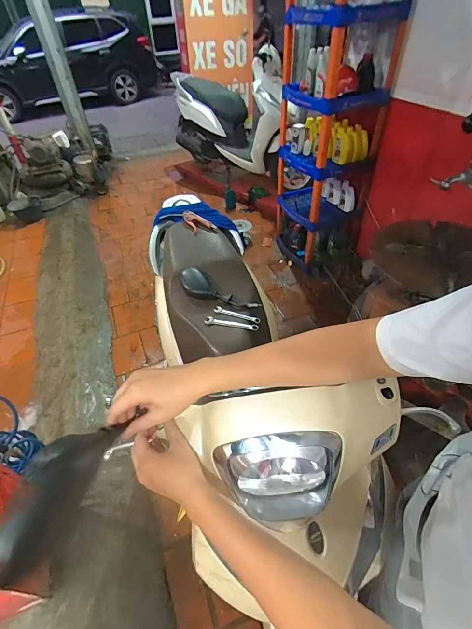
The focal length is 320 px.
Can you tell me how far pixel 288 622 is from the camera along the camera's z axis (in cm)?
33.1

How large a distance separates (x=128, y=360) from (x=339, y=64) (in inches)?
80.35

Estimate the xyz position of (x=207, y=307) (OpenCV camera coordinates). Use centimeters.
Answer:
(-9.5, -2.2, 106.5)

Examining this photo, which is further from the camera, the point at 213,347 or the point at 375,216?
the point at 375,216

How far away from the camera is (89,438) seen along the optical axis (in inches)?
15.03

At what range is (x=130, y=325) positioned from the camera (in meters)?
2.096

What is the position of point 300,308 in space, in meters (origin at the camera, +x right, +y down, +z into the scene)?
(0.409, -0.038, 2.022)

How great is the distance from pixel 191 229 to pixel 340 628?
1.202m

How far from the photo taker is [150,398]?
0.421 metres

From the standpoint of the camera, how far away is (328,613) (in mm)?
328

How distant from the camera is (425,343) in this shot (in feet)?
1.187

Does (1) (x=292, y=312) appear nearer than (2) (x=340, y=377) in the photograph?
No

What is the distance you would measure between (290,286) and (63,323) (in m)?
1.550

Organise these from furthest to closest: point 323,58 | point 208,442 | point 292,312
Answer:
point 292,312
point 323,58
point 208,442

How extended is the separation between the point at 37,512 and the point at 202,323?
3.072ft

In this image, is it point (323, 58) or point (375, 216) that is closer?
point (323, 58)

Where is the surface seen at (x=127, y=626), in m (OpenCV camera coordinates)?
(-0.363, 1.045, 1.066)

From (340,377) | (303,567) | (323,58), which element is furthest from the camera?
(323,58)

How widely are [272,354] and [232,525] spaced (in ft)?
0.736

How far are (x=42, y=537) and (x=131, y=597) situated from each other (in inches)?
14.85

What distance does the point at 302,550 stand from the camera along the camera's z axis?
1.789 ft

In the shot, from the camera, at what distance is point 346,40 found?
1.593 meters

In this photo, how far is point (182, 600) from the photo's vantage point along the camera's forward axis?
3.736 feet
